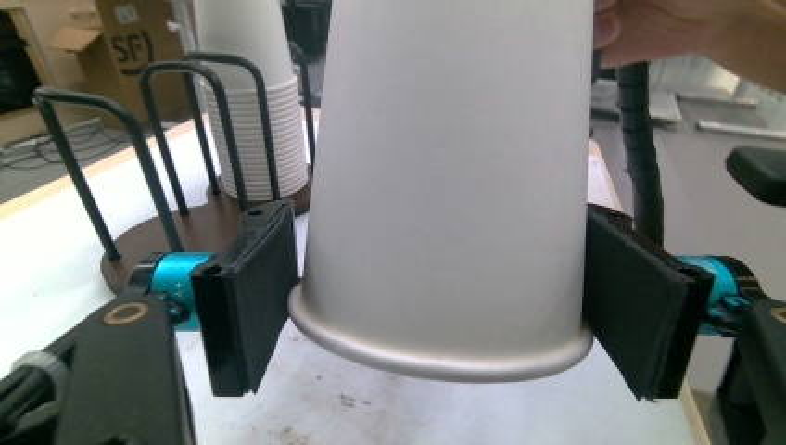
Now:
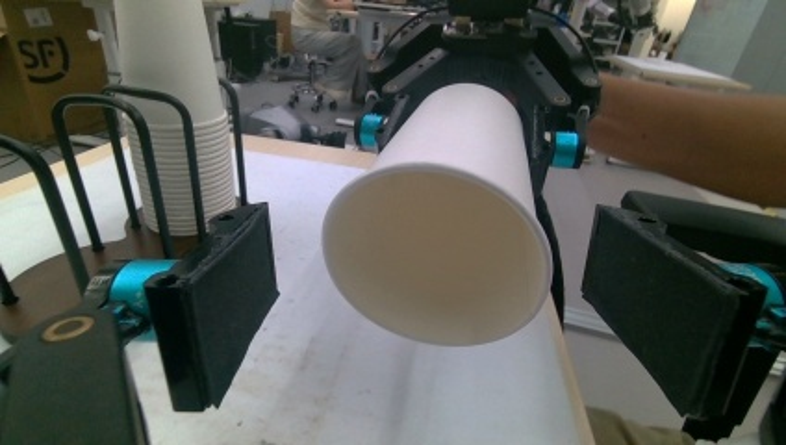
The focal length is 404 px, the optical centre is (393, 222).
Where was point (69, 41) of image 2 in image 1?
[152, 34]
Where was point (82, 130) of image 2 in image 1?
[168, 116]
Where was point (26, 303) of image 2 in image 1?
[127, 260]
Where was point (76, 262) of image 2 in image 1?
[168, 224]
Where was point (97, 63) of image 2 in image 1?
[176, 54]
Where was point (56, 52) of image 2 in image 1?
[142, 46]
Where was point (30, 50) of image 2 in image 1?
[121, 46]
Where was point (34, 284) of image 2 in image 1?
[133, 244]
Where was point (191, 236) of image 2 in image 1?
[267, 201]
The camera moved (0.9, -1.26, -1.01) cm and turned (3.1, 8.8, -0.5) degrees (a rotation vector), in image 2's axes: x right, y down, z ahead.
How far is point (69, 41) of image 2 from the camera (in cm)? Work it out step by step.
Match in image 1: (152, 34)
Lens distortion: small
Corrected for the turn = (152, 34) rotated by (-3.1, -8.8, 0.5) degrees = (68, 38)
Shift in y = 38 - 41 = -3 px, too small to triangulate
Depth ≈ 206.3 cm
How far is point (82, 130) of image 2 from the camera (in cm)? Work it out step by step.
Match in image 1: (168, 116)
Lens distortion: small
Corrected for the turn = (168, 116) rotated by (-3.1, -8.8, 0.5) degrees = (83, 127)
Shift in y = 127 - 130 = -3 px, too small to triangulate
Depth ≈ 219.5 cm
